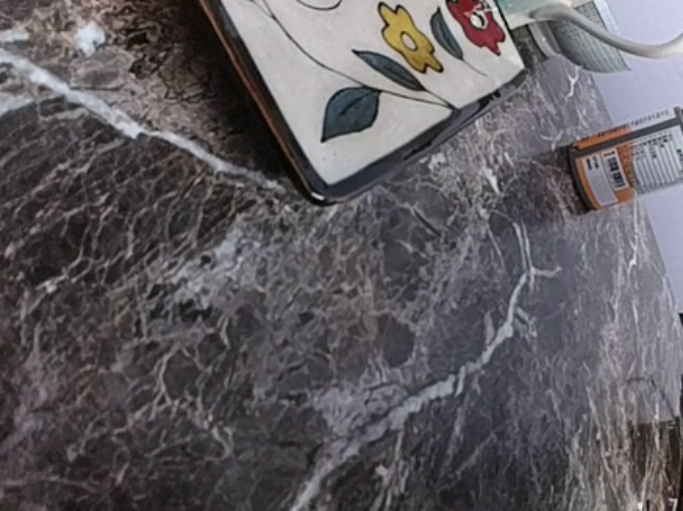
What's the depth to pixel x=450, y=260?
About 19.3 centimeters.
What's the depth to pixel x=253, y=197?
About 13.2 centimeters.
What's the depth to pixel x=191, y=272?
About 11.3 centimeters.
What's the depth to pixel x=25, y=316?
About 8.4 centimeters.
